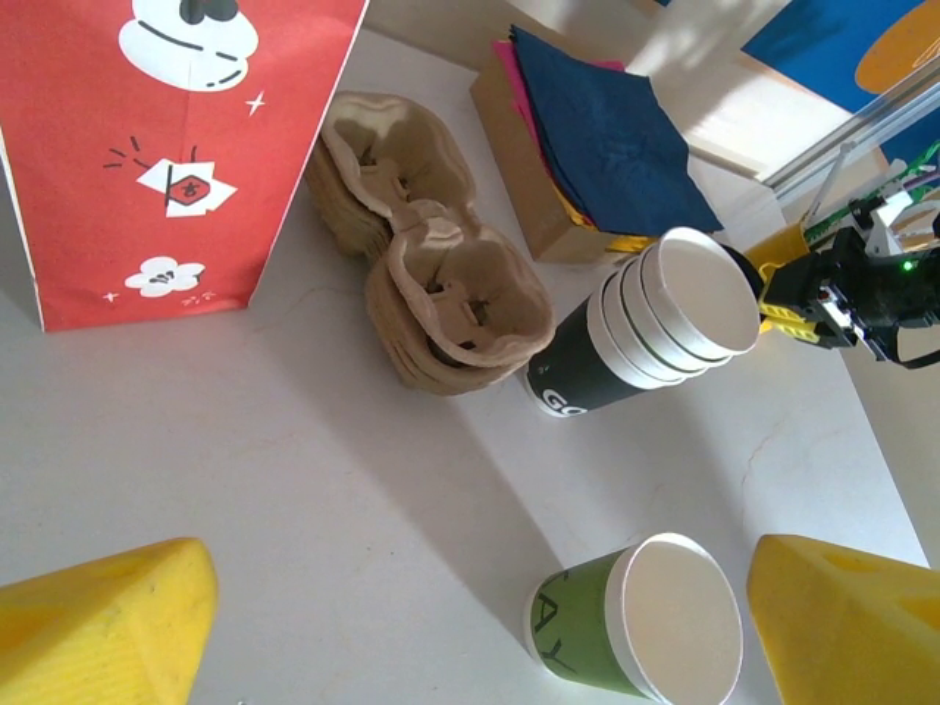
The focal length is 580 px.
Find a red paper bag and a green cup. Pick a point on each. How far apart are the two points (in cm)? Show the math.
Red paper bag: at (162, 118), depth ≈ 20.4 cm
Green cup: at (641, 620), depth ≈ 30.7 cm
Offset across the image ≈ 30.3 cm
Depth offset = 30.7 − 20.4 = 10.3 cm
Straight-line distance = √(offset across the image² + depth offset²) = √(30.3² + 10.3²) = 32.0 cm
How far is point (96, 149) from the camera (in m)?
0.20
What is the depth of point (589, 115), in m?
0.56
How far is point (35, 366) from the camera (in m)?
0.30
